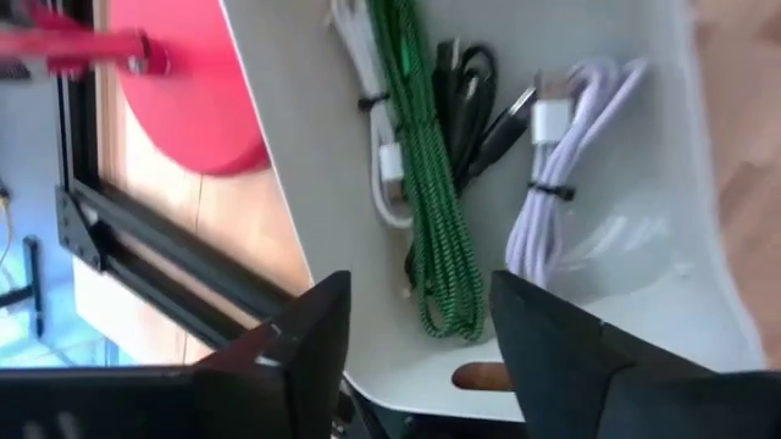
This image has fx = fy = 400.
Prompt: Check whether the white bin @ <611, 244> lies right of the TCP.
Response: yes

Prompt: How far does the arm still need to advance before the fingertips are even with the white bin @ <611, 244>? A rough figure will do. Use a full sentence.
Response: Measured along the approach axis, the fingertips are short of the white bin @ <611, 244> by 68 mm.

